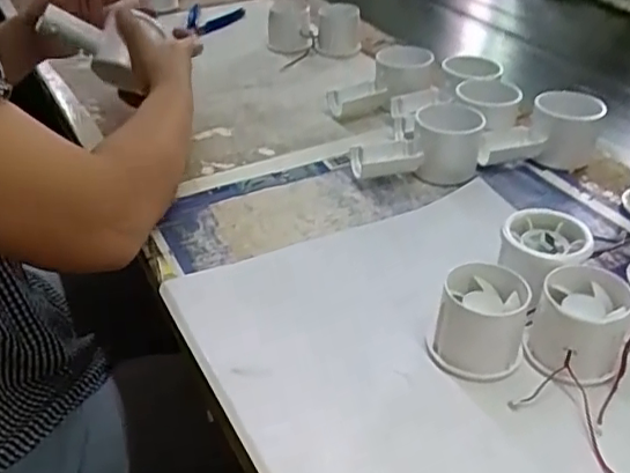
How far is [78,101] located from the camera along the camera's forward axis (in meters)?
0.718

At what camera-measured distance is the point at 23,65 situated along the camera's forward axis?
70.8cm

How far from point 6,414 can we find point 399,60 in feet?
1.628

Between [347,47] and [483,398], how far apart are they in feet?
1.885

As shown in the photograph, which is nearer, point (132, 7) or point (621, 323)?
point (621, 323)

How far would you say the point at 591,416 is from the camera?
38.6cm

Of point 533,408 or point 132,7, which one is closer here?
point 533,408

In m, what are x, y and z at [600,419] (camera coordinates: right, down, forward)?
(0.162, 0.104, 0.386)

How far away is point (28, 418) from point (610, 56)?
132.5cm

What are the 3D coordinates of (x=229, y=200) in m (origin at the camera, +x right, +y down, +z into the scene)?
(-0.073, -0.030, 0.563)

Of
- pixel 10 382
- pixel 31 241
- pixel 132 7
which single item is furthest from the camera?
pixel 132 7

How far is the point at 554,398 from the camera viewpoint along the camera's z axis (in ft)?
1.301

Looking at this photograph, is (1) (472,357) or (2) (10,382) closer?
(1) (472,357)

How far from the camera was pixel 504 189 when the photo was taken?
0.595 m

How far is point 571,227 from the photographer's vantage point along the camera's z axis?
462mm

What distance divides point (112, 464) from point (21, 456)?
0.075 meters

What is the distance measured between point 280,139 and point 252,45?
10.94 inches

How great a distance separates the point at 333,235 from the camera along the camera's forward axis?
52.2cm

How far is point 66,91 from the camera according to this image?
71.2cm

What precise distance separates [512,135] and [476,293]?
247mm

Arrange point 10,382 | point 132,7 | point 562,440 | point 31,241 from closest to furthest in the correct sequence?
point 562,440
point 31,241
point 10,382
point 132,7

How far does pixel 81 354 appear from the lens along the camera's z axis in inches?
23.67

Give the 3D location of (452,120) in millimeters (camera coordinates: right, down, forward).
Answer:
(124, -105, 613)
